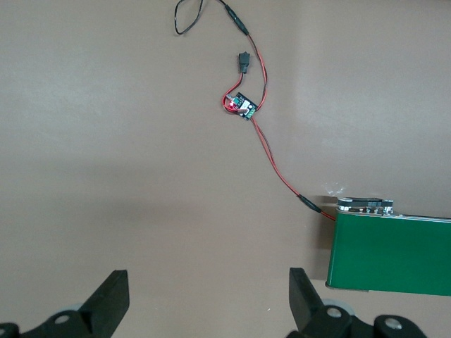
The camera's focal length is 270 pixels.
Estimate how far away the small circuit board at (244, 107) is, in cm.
53.0
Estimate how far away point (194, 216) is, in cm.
58.1
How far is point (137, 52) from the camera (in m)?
0.54
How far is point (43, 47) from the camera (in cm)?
53.2
